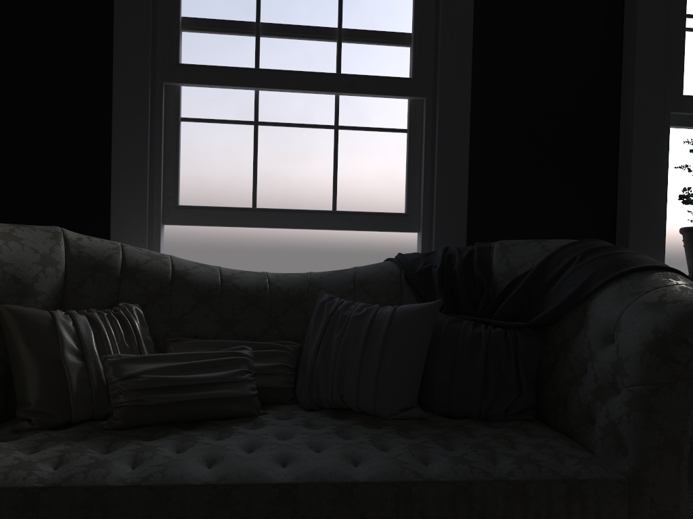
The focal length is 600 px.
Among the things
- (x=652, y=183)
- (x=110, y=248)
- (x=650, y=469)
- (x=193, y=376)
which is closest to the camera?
(x=650, y=469)

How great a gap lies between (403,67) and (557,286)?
61.3 inches

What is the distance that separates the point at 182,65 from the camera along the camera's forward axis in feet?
10.0

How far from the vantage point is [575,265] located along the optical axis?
89.5 inches

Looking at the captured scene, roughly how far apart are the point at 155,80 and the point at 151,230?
0.76 meters

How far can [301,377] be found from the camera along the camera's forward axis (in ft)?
7.90

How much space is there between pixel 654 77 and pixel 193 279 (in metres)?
2.71

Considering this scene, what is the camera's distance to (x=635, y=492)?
5.73 ft

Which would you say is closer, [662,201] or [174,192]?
[174,192]

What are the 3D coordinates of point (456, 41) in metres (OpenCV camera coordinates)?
(0.58, -1.22, 3.19)

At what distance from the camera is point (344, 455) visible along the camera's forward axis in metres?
1.79

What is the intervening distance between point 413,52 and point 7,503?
272cm

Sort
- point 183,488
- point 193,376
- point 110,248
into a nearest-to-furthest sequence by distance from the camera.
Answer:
1. point 183,488
2. point 193,376
3. point 110,248

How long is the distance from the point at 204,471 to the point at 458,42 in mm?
2536

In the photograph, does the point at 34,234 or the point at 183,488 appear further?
the point at 34,234

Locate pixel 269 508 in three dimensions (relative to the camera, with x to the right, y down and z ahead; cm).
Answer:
(-21, 64, 162)

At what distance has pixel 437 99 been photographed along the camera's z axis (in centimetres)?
320

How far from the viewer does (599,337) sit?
202cm

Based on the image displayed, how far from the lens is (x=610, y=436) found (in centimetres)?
186

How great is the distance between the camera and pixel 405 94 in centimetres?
319

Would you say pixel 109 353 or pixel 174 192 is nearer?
pixel 109 353

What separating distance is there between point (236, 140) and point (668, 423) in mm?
2376

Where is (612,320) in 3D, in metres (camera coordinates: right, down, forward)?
(0.88, 0.16, 1.98)
